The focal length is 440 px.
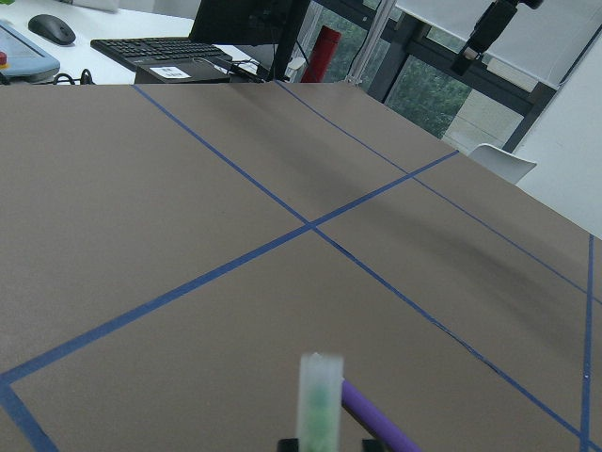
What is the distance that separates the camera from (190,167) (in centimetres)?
59.7

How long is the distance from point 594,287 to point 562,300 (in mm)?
153

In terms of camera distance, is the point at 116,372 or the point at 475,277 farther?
the point at 475,277

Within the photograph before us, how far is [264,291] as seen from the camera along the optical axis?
46.0 cm

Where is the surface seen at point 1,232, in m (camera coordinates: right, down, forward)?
(-0.264, 0.004, 0.384)

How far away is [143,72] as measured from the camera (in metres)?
0.902

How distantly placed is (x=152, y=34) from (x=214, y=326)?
1166mm

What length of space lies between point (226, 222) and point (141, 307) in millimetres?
172

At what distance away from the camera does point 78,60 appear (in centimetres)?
95.1

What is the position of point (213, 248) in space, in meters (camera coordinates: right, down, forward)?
(-0.097, 0.022, 0.482)

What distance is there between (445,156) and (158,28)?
947mm

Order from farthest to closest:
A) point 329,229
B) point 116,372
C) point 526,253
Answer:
point 526,253 > point 329,229 > point 116,372

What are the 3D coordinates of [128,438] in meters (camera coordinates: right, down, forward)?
(-0.116, 0.141, 0.293)

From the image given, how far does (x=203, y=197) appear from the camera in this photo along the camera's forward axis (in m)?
0.552

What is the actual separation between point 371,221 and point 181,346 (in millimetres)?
394

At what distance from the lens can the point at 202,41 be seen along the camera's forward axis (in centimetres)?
95.1

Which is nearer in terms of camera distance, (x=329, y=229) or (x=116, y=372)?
(x=116, y=372)

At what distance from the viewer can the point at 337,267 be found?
547mm

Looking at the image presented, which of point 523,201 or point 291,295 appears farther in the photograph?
point 523,201

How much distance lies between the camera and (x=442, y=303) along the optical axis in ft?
1.899

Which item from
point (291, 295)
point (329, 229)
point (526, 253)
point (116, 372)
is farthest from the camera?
point (526, 253)

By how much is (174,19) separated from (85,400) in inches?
58.74

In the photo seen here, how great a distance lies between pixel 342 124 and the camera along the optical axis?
39.37 inches
